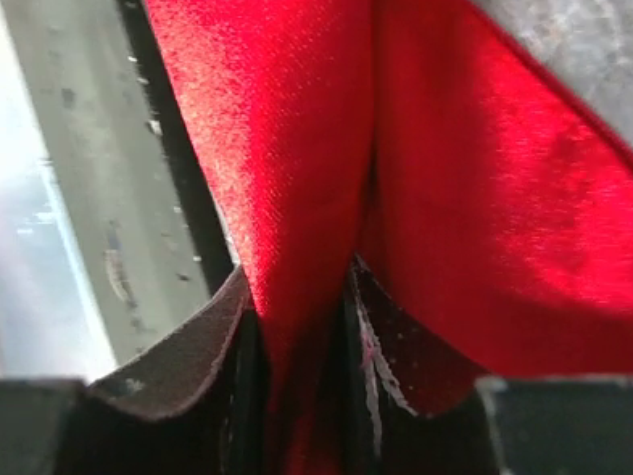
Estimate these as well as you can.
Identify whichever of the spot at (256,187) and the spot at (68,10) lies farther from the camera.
the spot at (68,10)
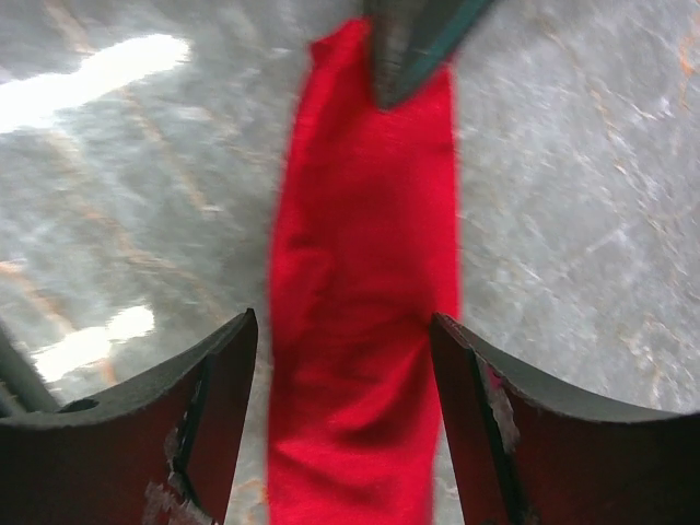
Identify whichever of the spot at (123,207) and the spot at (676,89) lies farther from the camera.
the spot at (676,89)
